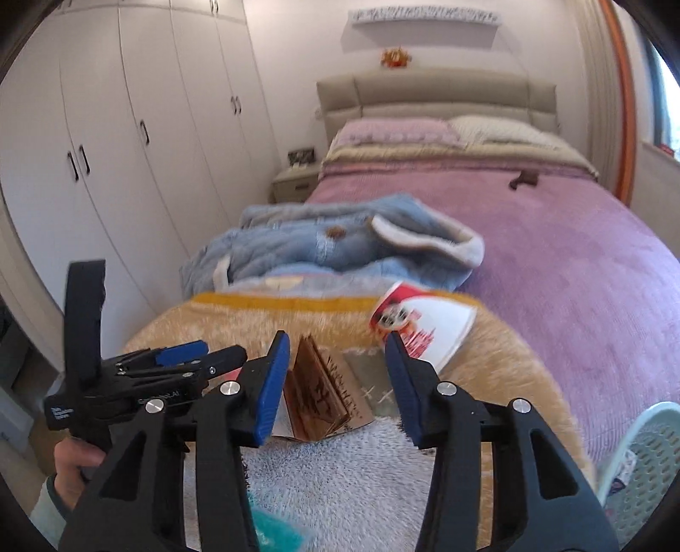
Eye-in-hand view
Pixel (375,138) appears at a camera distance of 1296 mm.
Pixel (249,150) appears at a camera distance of 1690 mm.
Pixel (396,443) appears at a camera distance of 161 mm.
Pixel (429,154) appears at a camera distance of 1195 mm.
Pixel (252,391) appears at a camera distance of 78 mm.
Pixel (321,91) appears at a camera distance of 1590 mm.
